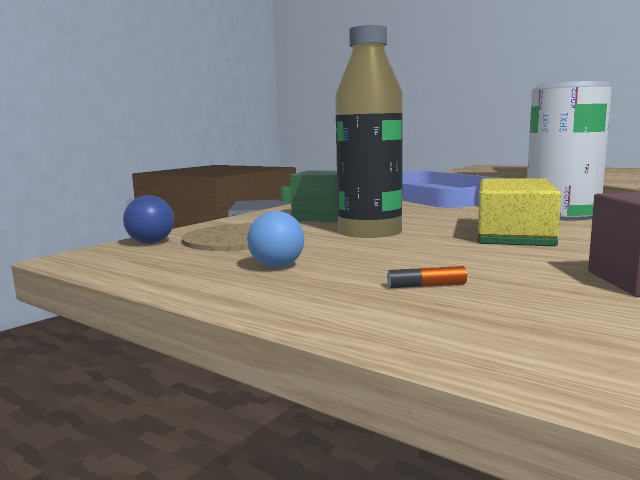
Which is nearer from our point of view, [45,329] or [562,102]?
[562,102]

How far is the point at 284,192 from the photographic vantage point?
2.298 metres

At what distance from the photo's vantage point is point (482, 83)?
2844mm

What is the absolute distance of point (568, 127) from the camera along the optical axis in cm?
46.0

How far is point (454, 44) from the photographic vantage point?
2914 millimetres

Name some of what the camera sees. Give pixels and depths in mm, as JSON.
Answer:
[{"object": "battery", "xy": [426, 277], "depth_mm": 296}, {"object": "sponge", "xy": [518, 212], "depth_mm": 386}]

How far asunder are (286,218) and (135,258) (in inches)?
5.04

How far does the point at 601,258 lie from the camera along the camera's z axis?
0.303m

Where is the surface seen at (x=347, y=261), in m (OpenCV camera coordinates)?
(0.019, 0.015, 0.361)

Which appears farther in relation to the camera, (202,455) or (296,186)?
(202,455)

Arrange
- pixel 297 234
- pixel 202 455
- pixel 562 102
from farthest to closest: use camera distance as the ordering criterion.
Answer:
pixel 202 455 > pixel 562 102 > pixel 297 234

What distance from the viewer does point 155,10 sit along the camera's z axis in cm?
316.2

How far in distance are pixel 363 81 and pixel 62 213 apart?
290.2 cm

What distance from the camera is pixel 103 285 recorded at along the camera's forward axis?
322 millimetres

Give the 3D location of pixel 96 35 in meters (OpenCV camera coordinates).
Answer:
(-1.245, -1.139, 2.929)

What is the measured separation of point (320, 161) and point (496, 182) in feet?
11.038

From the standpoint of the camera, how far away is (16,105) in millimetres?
2684

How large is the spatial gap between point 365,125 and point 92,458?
1658mm
